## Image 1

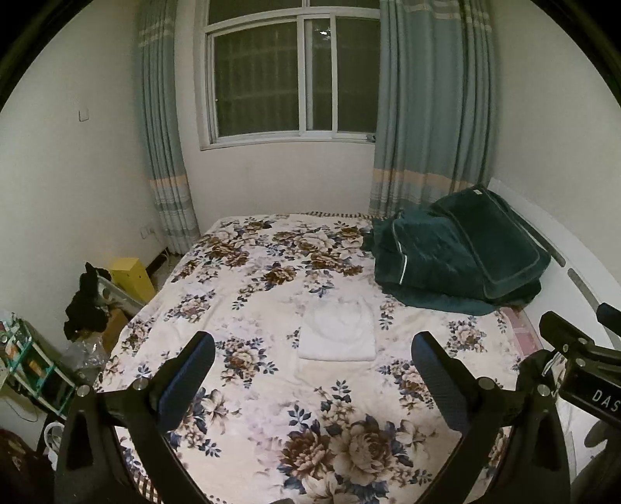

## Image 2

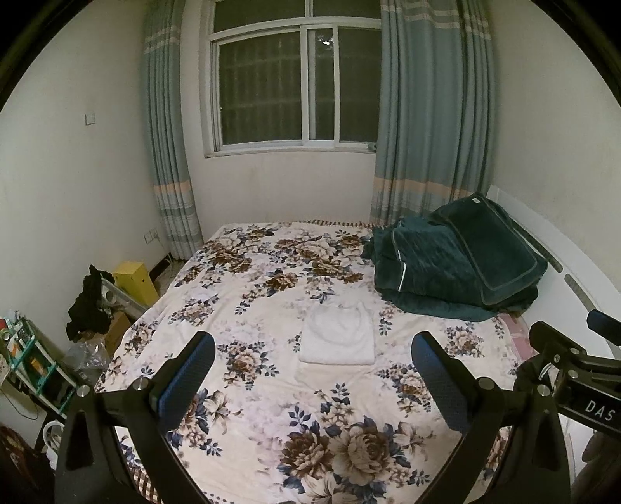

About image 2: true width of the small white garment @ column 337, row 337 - 0.264 metres
